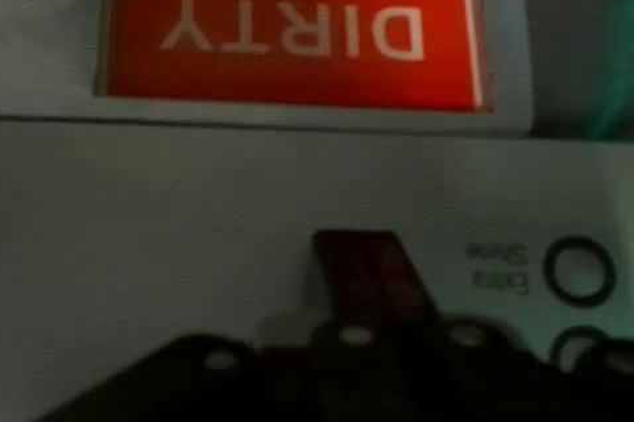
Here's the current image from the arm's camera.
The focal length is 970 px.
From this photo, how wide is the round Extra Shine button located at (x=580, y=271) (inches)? Close to 0.5 inches.
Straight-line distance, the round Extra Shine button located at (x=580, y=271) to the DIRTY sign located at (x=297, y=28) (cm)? Roughly 7.2 centimeters.
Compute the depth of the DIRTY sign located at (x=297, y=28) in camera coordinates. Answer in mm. Approximately 198 millimeters.
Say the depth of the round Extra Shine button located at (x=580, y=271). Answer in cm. I'd say 17.6 centimeters.
